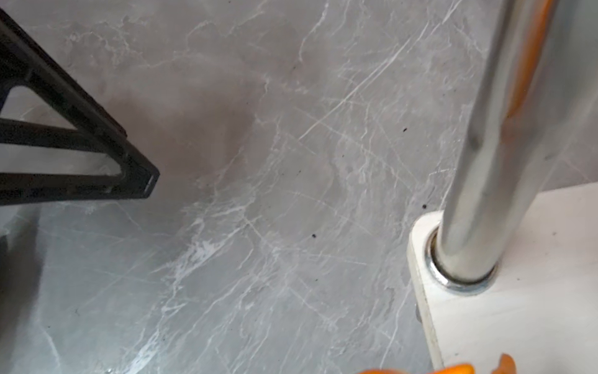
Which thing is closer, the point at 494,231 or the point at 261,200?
the point at 494,231

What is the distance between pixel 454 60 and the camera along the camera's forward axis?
1.002 ft

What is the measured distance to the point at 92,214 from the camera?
27.4 cm

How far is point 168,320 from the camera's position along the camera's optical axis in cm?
23.3

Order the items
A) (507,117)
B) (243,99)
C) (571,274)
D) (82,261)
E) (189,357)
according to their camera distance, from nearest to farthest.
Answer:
(507,117) < (571,274) < (189,357) < (82,261) < (243,99)

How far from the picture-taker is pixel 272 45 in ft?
1.093

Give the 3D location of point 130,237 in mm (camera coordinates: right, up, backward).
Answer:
(-91, -29, -262)

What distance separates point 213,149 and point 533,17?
23.7 cm

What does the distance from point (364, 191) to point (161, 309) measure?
0.127m

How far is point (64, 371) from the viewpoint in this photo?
0.745 ft

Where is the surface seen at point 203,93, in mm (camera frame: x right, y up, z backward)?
(-60, 57, -315)

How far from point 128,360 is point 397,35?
0.267 meters

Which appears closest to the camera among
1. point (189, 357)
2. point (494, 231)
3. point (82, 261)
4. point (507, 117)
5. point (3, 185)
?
point (507, 117)

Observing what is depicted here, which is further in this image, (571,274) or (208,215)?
(208,215)

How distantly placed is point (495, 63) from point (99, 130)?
172 mm

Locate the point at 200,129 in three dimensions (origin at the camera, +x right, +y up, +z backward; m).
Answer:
(-0.059, 0.033, -0.298)

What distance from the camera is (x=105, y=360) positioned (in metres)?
0.227

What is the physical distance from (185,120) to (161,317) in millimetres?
125

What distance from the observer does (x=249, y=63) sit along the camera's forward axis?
0.325 m

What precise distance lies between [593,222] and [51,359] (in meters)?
0.264

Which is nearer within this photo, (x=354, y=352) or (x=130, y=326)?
(x=354, y=352)

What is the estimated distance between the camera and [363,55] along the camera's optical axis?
0.317 m

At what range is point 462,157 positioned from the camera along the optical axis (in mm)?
109
